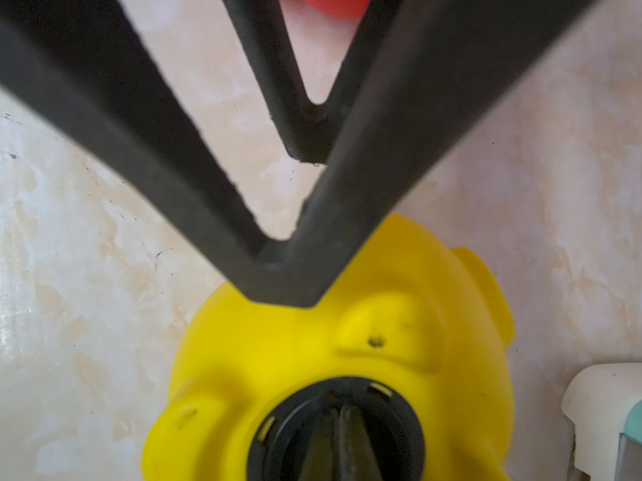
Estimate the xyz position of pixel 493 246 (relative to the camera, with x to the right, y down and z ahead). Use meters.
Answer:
(0.104, 0.003, 0.214)

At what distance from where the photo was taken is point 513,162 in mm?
216

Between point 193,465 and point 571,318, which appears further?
point 571,318

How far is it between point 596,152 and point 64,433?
32.9 cm

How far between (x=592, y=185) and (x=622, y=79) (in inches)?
2.92

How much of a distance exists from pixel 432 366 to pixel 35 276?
0.164 meters

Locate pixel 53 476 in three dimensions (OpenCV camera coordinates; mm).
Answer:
(-113, 94, 166)

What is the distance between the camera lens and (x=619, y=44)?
0.765 ft

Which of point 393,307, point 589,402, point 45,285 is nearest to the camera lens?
point 393,307

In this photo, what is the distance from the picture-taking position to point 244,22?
8.7 cm

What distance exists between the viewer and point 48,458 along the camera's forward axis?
0.165 metres

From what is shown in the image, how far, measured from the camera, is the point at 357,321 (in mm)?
84

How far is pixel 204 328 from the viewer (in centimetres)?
10.6

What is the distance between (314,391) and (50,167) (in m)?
0.146

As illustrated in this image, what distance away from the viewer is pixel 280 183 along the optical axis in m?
0.183

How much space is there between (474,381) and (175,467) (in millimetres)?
75

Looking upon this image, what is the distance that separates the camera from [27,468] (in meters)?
0.163

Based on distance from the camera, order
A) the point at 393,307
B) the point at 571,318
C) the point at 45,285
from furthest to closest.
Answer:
the point at 571,318 > the point at 45,285 > the point at 393,307

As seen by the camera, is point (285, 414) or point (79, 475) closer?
point (285, 414)

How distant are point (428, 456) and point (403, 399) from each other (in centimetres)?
1.7

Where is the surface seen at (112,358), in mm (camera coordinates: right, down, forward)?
(-92, 48, 169)

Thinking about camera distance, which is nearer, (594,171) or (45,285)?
(45,285)

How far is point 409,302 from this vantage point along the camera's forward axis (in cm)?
8.3
